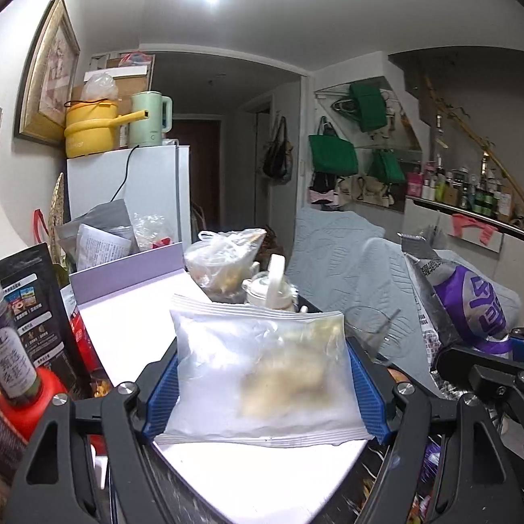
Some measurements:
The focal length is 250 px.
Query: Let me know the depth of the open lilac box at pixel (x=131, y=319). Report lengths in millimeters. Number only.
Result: 348
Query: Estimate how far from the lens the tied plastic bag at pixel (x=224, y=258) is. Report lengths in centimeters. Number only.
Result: 47.9
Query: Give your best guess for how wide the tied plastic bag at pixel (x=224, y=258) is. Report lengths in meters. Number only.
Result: 0.140
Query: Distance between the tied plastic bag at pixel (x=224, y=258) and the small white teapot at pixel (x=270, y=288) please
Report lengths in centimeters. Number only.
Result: 14.1
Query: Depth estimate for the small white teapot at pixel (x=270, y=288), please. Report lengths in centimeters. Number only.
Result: 38.1
